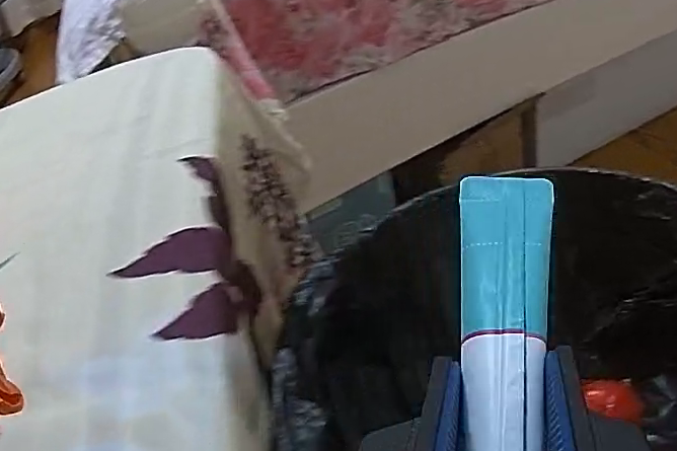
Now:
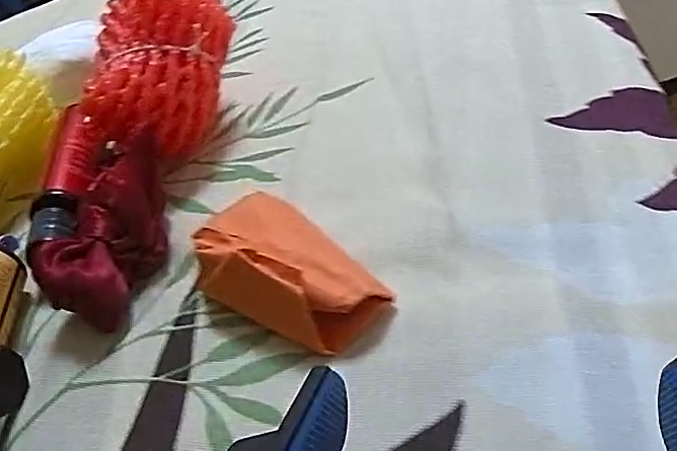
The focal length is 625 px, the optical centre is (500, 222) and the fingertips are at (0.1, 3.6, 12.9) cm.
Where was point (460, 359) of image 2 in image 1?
out of view
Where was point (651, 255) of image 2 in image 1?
[152, 378]
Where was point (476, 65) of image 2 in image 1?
[85, 228]
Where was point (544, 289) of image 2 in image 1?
[80, 412]
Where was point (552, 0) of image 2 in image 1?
[159, 151]
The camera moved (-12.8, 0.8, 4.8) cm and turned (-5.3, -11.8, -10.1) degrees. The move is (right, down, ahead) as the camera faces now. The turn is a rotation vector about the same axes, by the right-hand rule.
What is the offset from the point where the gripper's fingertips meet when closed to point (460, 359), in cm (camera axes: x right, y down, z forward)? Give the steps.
Same point in image 1: out of view, so can't triangulate
Depth by eye ≈ 14.6 cm
Right of the camera = (x − centre x) × depth ÷ focal length = (460 − 500) × 14.6 ÷ 625 = -0.9 cm
Down from the camera = (y − centre y) × depth ÷ focal length = (359 − 222) × 14.6 ÷ 625 = 3.2 cm
From the fingertips = (right, down, depth) − fingertips = (-0.9, 3.2, 14.6) − (0.1, 3.6, 12.9) = (-1.0, -0.4, 1.7) cm
Would closing now pinch that exact spot? no
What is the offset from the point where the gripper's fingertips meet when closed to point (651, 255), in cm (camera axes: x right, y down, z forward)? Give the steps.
Same point in image 1: (152, 378)
Lens distortion: too large to triangulate
Depth by eye ≈ 16.8 cm
Right of the camera = (x − centre x) × depth ÷ focal length = (651 − 500) × 16.8 ÷ 625 = 4.1 cm
Down from the camera = (y − centre y) × depth ÷ focal length = (255 − 222) × 16.8 ÷ 625 = 0.9 cm
From the fingertips = (right, down, depth) − fingertips = (4.1, 0.9, 16.8) − (0.1, 3.6, 12.9) = (4.0, -2.7, 3.9) cm
Would closing now pinch that exact spot? no
